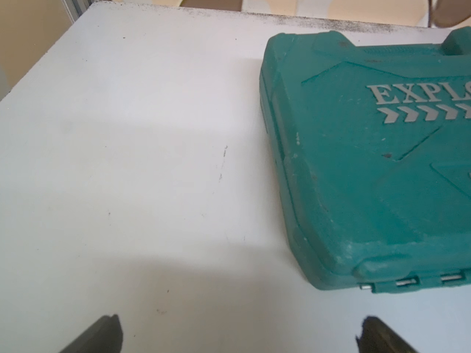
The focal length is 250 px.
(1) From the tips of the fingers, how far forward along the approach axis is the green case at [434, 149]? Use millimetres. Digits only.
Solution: 75
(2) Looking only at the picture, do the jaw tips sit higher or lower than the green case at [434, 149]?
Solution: lower
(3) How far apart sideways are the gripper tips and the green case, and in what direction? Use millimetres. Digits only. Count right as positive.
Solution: 112
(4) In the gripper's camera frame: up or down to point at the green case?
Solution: up
